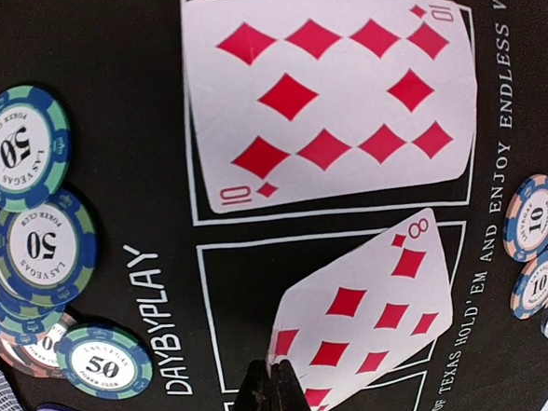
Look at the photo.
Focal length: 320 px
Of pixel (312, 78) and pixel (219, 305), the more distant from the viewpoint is pixel (219, 305).
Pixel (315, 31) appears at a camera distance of 75 millimeters.
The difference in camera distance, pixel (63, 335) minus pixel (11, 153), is 20 millimeters.
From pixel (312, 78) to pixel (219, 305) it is 76 millimeters.
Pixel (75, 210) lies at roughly 84 millimeters from the camera.
